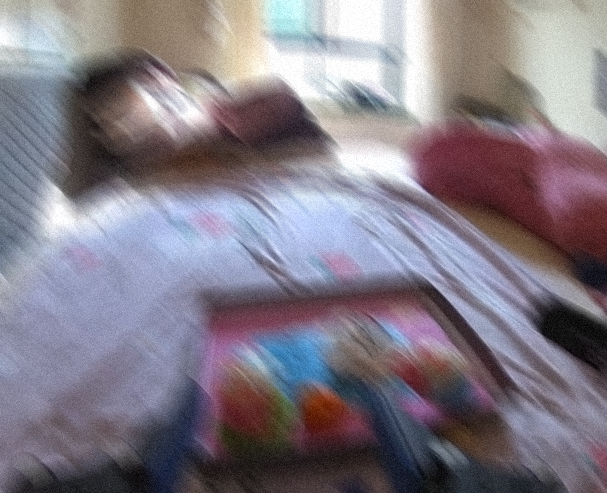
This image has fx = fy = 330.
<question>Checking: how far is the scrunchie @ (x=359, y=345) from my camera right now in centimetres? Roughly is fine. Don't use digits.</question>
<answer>twenty-eight centimetres</answer>
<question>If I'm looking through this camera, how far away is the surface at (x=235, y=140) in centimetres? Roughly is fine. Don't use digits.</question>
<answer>one hundred twenty-five centimetres</answer>
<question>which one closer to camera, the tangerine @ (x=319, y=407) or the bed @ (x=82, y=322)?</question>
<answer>the tangerine</answer>
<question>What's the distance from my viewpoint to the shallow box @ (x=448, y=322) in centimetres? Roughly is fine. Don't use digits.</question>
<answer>thirty-seven centimetres</answer>
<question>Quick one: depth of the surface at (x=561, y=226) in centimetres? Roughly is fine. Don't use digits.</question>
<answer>fifty-seven centimetres</answer>
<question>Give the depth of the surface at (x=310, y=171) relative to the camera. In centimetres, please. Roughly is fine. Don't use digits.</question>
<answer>one hundred fifteen centimetres</answer>
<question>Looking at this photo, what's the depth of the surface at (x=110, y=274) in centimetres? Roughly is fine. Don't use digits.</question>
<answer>forty-nine centimetres</answer>
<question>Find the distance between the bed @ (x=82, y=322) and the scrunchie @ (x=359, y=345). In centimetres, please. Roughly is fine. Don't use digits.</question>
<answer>thirty-seven centimetres</answer>
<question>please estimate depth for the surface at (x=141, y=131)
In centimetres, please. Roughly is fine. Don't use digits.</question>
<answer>one hundred eleven centimetres</answer>
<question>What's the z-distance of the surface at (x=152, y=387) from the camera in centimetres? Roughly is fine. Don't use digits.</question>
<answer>twenty-eight centimetres</answer>
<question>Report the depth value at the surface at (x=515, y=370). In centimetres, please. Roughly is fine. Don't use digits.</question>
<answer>thirty centimetres</answer>
